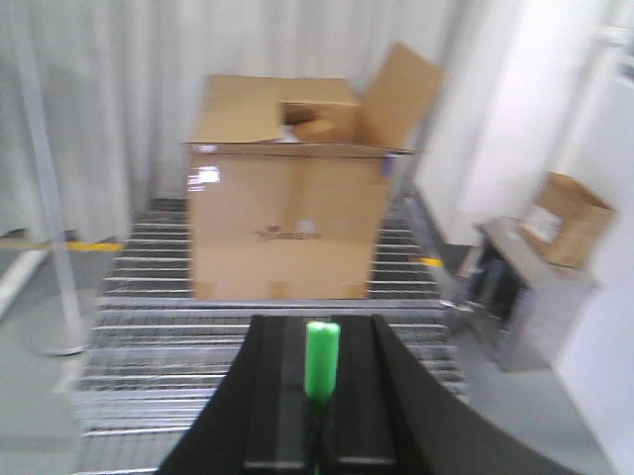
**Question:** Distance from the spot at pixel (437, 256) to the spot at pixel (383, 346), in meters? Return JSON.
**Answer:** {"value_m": 2.02}

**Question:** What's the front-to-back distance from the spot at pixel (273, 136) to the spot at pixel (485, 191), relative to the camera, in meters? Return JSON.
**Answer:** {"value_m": 0.70}

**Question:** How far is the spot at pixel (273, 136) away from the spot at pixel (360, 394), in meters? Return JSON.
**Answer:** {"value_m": 1.07}

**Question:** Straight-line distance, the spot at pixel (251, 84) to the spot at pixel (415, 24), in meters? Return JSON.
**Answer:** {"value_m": 0.56}

